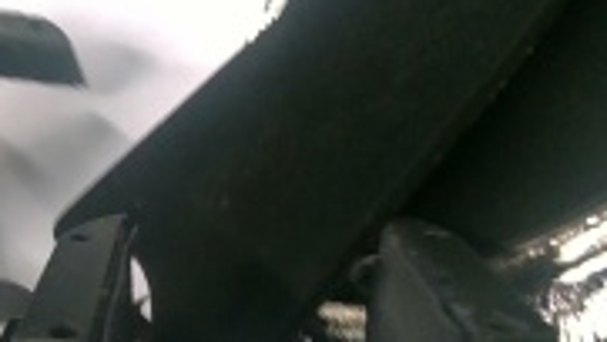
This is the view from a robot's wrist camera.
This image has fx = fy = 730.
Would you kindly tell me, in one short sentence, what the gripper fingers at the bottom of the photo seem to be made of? They look like dark plastic or rubber, though the blur makes it hard to be certain.
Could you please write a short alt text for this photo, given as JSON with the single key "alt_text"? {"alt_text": "Blurry close-up of a large dark object slanting across the view, with gripper fingers at the bottom edge and a pale background at the upper left."}
Need depth of the spot at <357, 92> from the camera. (Unit: inches) Roughly is fine. Just the number. 5
Estimate the camera's range to the spot at <585, 179>. (Unit: inches) Roughly is fine. Just the number. 4
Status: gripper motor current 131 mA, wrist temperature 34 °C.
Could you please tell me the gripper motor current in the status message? The gripper motor current is 131 mA.
How far is the point at <353, 112> from me, looking through this camera (inches)? Roughly is fine. Just the number. 5
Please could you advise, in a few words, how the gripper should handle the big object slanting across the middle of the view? Grip gently and move slowly.
